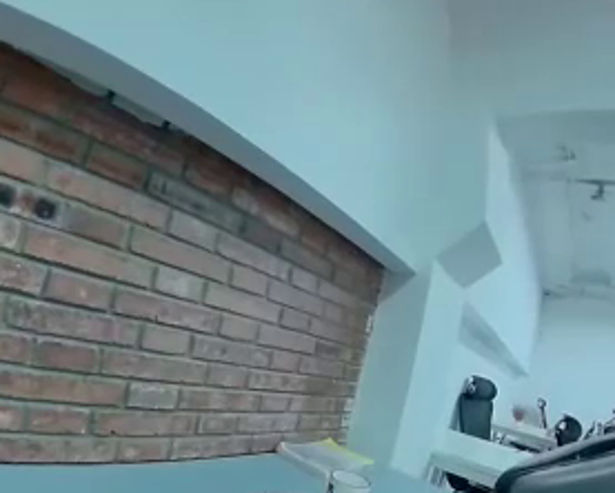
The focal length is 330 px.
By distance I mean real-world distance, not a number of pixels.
Measure how far pixel column 32, row 76 and pixel column 263, row 276 are from each other. 61.4 centimetres.
Measure how far pixel column 14, row 225 and pixel column 245, row 47 are from each other. 50.7 centimetres.
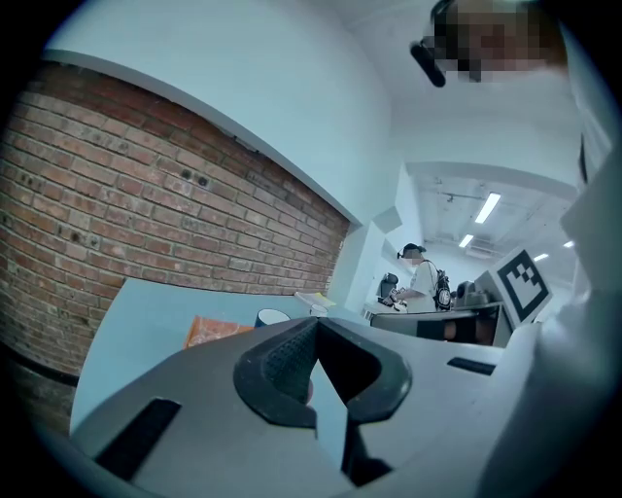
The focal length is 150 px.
Measure how far pixel column 365, row 293 and pixel column 320, row 194 are from each other. 98.7 centimetres.
Measure how far pixel column 382, row 263 and pixel column 298, row 200 are from each other. 179.7 centimetres.
